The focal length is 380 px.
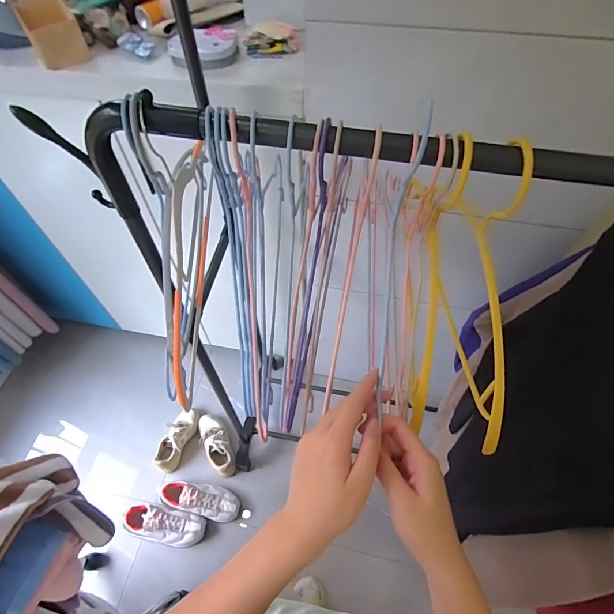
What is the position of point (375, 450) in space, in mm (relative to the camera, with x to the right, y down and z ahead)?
(54, 116, 294)

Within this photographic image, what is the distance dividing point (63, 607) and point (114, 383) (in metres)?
1.682

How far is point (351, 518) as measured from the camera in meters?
0.277

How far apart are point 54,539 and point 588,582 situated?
726 mm

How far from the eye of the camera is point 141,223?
0.472m

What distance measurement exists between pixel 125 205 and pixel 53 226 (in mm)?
952

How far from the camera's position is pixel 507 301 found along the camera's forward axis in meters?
0.753

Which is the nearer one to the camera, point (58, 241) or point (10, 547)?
point (10, 547)

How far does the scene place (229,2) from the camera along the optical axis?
0.812m

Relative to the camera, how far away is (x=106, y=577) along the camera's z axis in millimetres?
1172

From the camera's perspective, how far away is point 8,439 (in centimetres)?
166.7

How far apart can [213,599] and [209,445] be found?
1068 mm

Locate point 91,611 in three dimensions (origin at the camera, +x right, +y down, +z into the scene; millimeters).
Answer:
(-418, 592, 671)

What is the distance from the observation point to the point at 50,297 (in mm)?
1526

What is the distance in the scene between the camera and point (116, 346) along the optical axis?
197.3 cm

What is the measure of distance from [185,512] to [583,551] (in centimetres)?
112.0

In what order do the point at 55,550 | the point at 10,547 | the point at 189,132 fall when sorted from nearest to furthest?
the point at 189,132
the point at 10,547
the point at 55,550

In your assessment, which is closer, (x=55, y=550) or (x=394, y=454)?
(x=394, y=454)

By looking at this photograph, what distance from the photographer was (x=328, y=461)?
288 mm

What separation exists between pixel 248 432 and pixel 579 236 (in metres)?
1.057

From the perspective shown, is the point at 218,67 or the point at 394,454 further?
the point at 218,67

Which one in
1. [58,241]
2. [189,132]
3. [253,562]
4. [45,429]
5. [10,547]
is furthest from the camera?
[45,429]

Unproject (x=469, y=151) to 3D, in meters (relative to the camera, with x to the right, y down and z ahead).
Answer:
(0.125, -0.118, 0.308)
